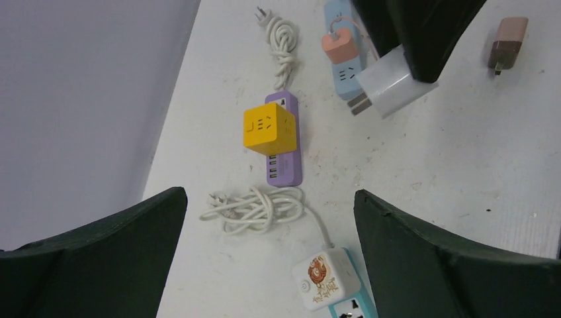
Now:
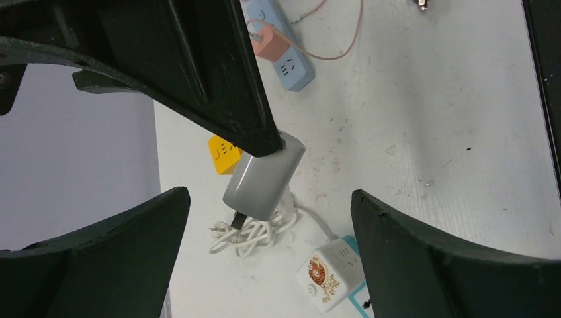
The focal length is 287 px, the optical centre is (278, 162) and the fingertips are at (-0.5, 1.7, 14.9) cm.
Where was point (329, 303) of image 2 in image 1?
[319, 303]
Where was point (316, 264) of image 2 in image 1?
[319, 264]
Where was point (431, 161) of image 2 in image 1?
[450, 208]
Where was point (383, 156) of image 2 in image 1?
[406, 189]
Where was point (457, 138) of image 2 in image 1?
[481, 197]
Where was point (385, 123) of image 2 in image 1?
[419, 160]
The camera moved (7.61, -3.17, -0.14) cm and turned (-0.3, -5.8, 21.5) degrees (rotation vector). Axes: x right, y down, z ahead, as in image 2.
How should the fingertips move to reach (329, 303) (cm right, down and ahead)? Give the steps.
Match in image 1: (319, 303)
Lens distortion: small
With the camera's turn undone = (319, 303) rotated by (0.3, 5.8, -21.5) degrees = (399, 274)
Disparity in x = 399 - 329 = 70 px
Pixels from centre = 399 - 278 = 121 px
Depth = (focal length * move right - pixels from centre * move ahead) / disparity = (287 * 7.61 - 121 * (-0.14)) / 70 = (2184.07 - (-16.94)) / 70 = 2201.01 / 70 = 31.4 cm
Right of the camera = (x - centre x) * depth / focal length = (329 - 278) * 31.4 / 287 = 5.6 cm
Down from the camera = (y - centre y) * depth / focal length = (303 - 162) * 31.4 / 287 = 15.4 cm
Offset = (right, down, depth) - fingertips = (5.6, 15.4, 31.4) - (-0.5, 1.7, 14.9) = (6.1, 13.7, 16.5) cm
Between the fingers? no
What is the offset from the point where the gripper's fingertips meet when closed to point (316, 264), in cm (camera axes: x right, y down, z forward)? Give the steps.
Match in image 1: (319, 264)
Lens distortion: small
With the camera's turn undone = (319, 264) rotated by (0.3, 5.8, -21.5) degrees = (384, 237)
Disparity in x = 384 - 316 = 68 px
Pixels from centre = 384 - 278 = 106 px
Depth = (focal length * move right - pixels from centre * move ahead) / disparity = (287 * 7.61 - 106 * (-0.14)) / 68 = (2184.07 - (-14.84)) / 68 = 2198.91 / 68 = 32.3 cm
Right of the camera = (x - centre x) * depth / focal length = (316 - 278) * 32.3 / 287 = 4.3 cm
Down from the camera = (y - centre y) * depth / focal length = (264 - 162) * 32.3 / 287 = 11.5 cm
Offset = (right, down, depth) - fingertips = (4.3, 11.5, 32.3) - (-0.5, 1.7, 14.9) = (4.8, 9.8, 17.4) cm
Between the fingers? no
